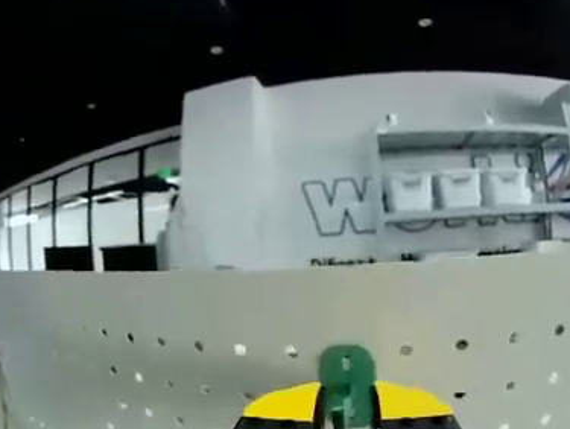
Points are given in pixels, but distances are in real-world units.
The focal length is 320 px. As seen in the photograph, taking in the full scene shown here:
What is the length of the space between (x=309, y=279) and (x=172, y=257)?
2545 millimetres

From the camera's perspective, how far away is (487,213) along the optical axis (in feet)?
5.693

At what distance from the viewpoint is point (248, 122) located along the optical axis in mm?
2649

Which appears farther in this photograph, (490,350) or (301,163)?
(301,163)

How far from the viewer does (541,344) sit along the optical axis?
0.340 feet

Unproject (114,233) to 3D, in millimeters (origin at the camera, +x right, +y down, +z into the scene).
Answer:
(-2294, 213, 3876)

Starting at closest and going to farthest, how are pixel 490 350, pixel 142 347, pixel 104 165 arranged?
pixel 490 350 → pixel 142 347 → pixel 104 165

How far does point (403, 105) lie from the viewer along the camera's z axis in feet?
8.246

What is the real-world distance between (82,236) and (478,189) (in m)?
4.836

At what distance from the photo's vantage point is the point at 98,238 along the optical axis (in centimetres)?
397.7

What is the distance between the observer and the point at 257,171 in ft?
8.630

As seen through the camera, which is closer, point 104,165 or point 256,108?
point 256,108

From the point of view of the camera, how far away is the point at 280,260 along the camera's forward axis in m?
2.711

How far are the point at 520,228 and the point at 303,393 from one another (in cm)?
278.8

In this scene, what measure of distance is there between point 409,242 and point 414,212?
2.004ft

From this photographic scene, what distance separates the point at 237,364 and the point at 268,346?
21mm

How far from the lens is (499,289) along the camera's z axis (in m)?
0.113

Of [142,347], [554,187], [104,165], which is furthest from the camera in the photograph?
[104,165]

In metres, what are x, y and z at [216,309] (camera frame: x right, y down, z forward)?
(-0.035, 0.045, 0.151)

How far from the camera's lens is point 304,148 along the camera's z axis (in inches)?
107.85

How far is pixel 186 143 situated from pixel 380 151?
169.5 centimetres

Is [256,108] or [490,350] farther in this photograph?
[256,108]

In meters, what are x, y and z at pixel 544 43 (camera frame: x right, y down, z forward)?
(2.074, -1.531, 1.763)
